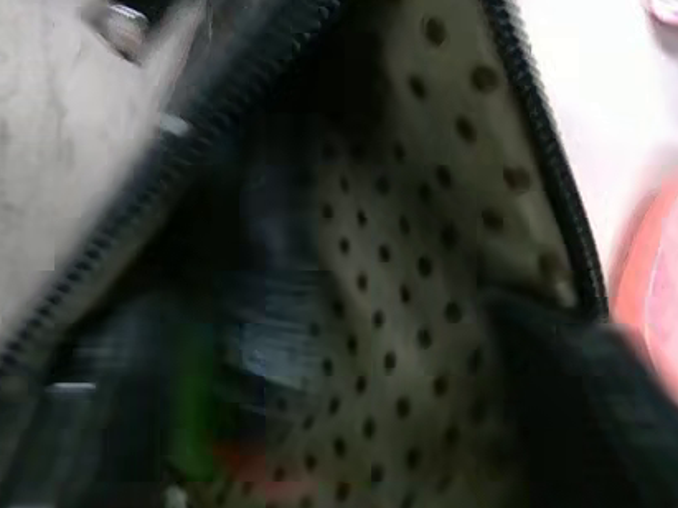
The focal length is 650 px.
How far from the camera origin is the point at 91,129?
18.6 cm

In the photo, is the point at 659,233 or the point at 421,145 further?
the point at 659,233

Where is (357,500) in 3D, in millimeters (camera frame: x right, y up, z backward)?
(3, -43, -115)

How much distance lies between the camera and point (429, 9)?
0.084 m

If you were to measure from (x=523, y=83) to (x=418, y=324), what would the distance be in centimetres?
4.3

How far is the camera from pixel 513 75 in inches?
3.29

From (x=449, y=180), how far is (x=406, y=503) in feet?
0.176

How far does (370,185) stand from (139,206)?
0.048 meters

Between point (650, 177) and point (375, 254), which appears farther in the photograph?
point (650, 177)

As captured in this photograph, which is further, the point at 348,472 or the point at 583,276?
the point at 348,472

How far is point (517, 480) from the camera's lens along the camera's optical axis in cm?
9.8

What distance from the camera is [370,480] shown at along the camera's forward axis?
11.4 centimetres

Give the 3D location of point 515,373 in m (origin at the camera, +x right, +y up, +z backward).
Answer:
(0.025, -0.017, -0.096)

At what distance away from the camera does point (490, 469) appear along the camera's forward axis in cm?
10.1

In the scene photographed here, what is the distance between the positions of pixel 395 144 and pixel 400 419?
0.045m

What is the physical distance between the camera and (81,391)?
0.067 m

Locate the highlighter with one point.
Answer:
[195, 418]

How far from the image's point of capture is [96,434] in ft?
0.207
